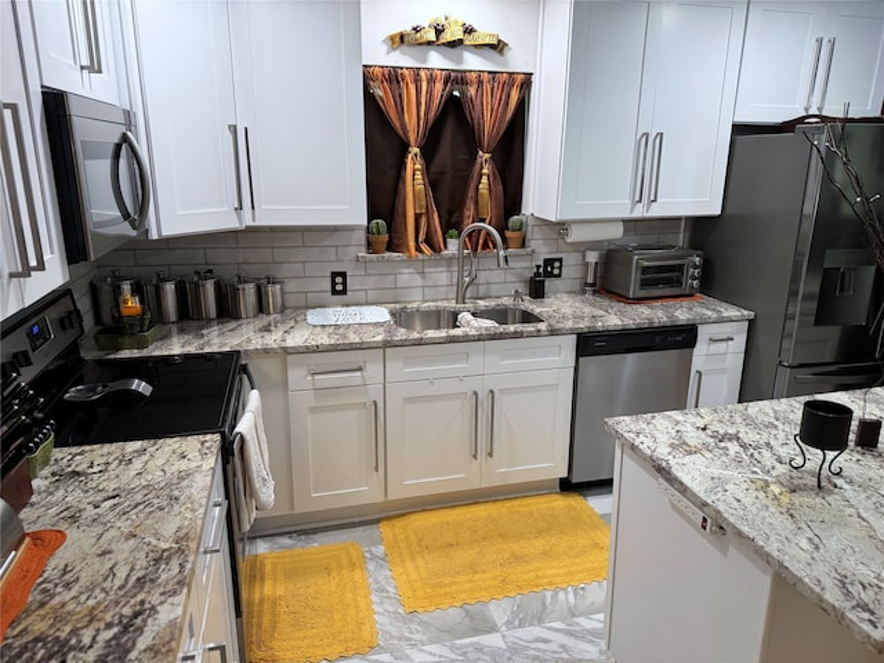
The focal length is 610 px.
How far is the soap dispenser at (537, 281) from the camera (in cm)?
320.3
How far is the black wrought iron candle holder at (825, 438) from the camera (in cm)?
135.9
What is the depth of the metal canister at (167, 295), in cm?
269.5
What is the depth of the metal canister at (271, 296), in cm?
285.0
